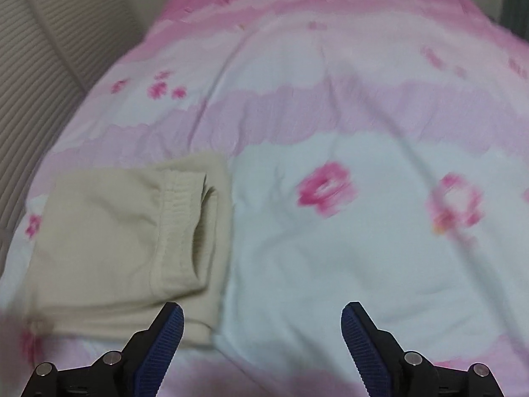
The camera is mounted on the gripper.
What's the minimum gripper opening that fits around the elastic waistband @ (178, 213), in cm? 6.0 cm.
